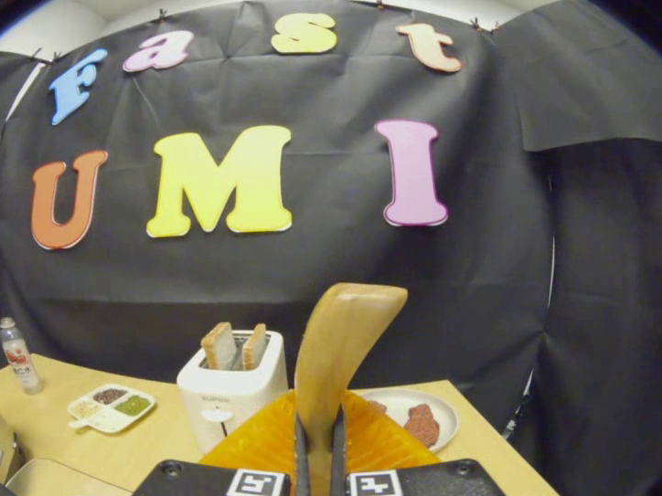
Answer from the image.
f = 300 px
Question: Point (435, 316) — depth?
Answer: It's 68.5 cm away.

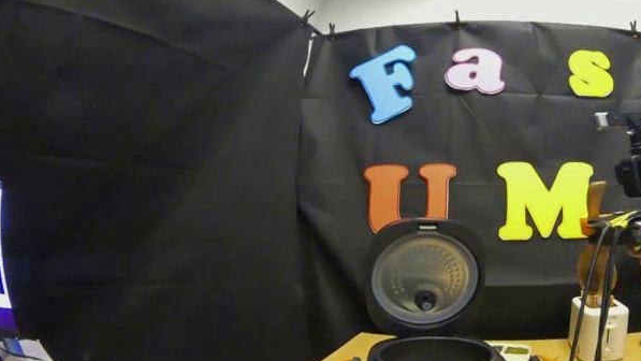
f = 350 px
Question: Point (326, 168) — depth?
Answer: It's 122.2 cm away.

